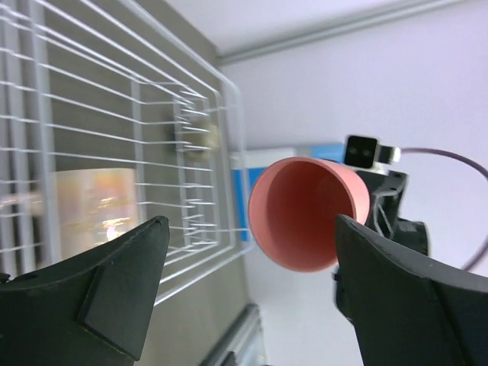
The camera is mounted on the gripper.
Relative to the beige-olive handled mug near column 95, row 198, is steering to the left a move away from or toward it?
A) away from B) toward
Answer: B)
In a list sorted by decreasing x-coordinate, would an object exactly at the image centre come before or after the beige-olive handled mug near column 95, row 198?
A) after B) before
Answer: B)
